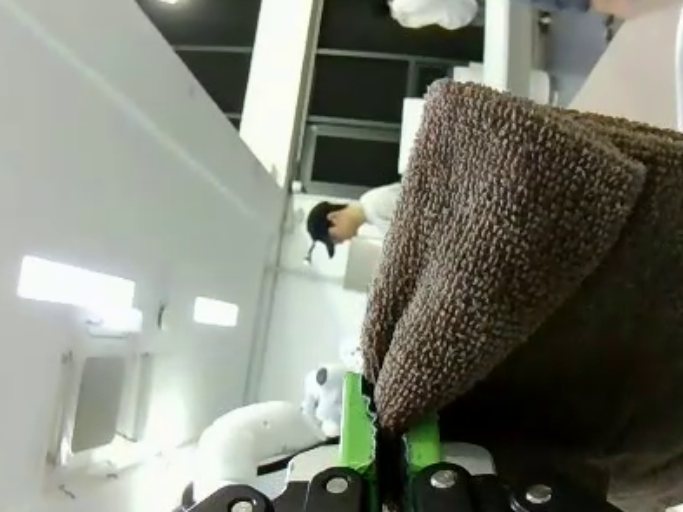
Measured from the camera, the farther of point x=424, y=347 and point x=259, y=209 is point x=259, y=209.
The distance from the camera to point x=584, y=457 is 0.14 meters.
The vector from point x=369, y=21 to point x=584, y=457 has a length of 5.83 meters.
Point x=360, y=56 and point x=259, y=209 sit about 1.74 meters from each other.
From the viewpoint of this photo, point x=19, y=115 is 2.15 meters away.
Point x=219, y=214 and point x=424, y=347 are 4.21 meters apart.
